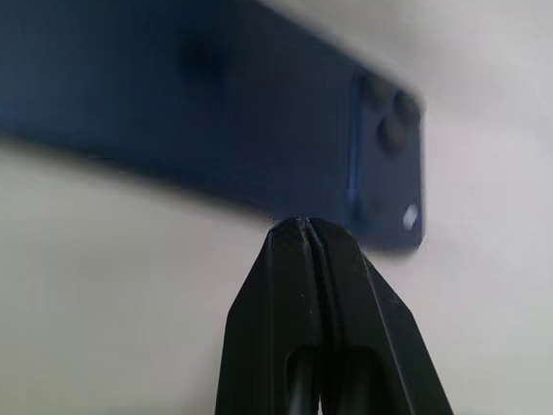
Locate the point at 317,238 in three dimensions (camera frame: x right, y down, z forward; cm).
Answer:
(0.8, 0.6, 7.8)

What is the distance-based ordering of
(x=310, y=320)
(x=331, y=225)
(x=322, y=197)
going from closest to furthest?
(x=310, y=320) < (x=331, y=225) < (x=322, y=197)

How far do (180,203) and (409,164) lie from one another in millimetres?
109

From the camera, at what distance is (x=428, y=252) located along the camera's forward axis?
177mm

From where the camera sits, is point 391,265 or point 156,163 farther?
point 391,265

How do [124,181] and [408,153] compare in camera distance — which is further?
[408,153]

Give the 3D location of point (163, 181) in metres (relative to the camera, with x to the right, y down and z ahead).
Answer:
(-0.033, -0.008, 0.111)

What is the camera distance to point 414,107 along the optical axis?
7.23 inches

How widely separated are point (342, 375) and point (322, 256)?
2.1cm

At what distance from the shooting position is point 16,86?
97mm

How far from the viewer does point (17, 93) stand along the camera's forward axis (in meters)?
0.096

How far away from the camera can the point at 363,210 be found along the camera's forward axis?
0.499 feet

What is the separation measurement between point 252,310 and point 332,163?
96 mm

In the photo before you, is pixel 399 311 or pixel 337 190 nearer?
pixel 399 311

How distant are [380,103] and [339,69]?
24 mm

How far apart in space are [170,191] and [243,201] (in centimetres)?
2.3

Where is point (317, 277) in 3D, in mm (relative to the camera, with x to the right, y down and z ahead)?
(7, 13, 69)

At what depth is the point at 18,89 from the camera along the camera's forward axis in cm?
9.7

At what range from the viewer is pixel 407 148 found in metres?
0.174

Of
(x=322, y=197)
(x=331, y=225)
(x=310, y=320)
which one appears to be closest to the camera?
(x=310, y=320)

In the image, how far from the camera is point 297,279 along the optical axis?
0.066 m

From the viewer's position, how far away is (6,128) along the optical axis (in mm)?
94
